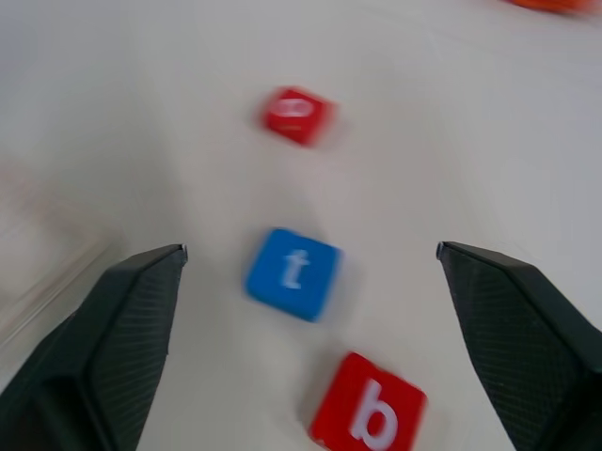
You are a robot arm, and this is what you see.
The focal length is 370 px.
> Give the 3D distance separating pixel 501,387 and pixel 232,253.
Around 10.6 cm
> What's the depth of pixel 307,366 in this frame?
Around 13.1 cm
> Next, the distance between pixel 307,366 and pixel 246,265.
Around 4.6 cm
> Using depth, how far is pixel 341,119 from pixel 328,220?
Around 6.9 cm
